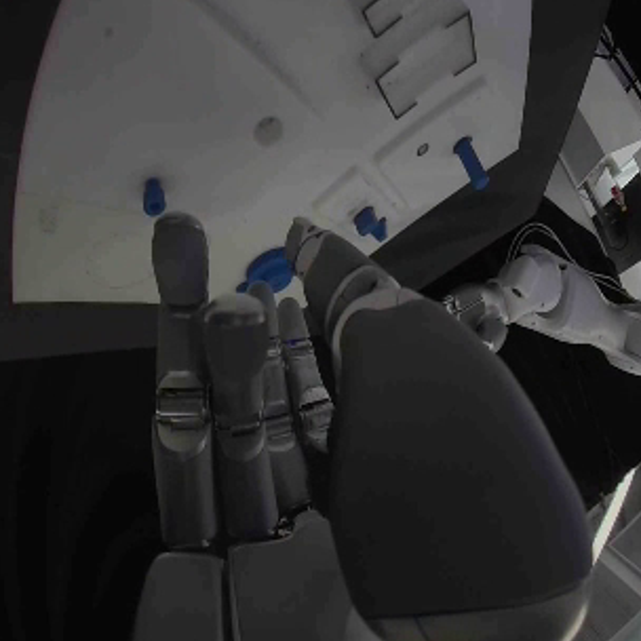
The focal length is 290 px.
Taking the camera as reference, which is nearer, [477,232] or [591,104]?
[477,232]

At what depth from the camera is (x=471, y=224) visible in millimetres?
468

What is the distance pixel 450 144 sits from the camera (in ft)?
0.785

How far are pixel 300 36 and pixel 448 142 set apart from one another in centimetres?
17.4

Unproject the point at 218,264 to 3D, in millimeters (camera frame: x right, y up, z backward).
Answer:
(-94, 41, -256)

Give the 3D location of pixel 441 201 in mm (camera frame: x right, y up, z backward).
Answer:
(153, 127, -336)

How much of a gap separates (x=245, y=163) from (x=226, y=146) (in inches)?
0.73

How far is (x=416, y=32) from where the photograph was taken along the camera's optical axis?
0.123 meters

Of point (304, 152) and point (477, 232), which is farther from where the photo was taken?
point (477, 232)

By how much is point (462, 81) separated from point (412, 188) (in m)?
0.119

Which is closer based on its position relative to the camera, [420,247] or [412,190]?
[412,190]

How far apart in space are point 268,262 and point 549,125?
377 mm

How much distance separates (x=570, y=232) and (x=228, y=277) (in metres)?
1.554

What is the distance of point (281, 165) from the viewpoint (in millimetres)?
186

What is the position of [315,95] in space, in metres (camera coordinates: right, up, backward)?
(-0.007, 0.111, -0.159)

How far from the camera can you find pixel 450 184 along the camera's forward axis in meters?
0.309

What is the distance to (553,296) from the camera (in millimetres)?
362

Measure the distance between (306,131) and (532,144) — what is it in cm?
33.3

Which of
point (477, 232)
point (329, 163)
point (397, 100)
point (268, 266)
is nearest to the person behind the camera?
point (397, 100)

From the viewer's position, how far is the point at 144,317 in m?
0.279

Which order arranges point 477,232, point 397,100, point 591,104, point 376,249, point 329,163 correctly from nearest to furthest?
point 397,100 < point 329,163 < point 376,249 < point 477,232 < point 591,104

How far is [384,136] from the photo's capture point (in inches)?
8.19

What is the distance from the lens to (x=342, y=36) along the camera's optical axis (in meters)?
0.129
